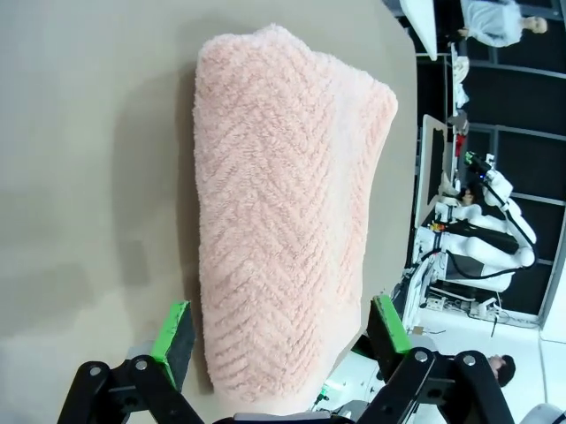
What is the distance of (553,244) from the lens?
341.5cm

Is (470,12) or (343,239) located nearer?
(343,239)

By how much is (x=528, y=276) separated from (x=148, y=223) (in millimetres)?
5231

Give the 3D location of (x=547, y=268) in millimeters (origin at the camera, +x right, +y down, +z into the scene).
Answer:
(3892, 757, 3490)

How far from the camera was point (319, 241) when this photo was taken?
17.7cm

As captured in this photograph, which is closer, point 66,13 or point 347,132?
point 66,13

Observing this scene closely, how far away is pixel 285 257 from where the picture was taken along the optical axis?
0.559 ft

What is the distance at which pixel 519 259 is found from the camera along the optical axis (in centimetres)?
142.2

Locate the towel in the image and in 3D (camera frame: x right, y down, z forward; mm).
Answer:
[283, 203], at (1, -7, 164)

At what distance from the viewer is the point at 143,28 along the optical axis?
0.445 feet

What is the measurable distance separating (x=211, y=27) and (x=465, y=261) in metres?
1.905

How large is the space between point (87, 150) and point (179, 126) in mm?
57

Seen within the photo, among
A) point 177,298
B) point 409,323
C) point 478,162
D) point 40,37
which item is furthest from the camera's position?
point 409,323

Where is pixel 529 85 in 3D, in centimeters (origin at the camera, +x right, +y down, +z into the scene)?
(340.8, -182.4, 319.4)

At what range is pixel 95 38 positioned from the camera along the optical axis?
116 millimetres

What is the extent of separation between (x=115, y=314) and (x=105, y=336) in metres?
0.014

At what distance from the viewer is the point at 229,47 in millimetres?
139

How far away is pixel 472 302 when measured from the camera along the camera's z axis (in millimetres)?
4107
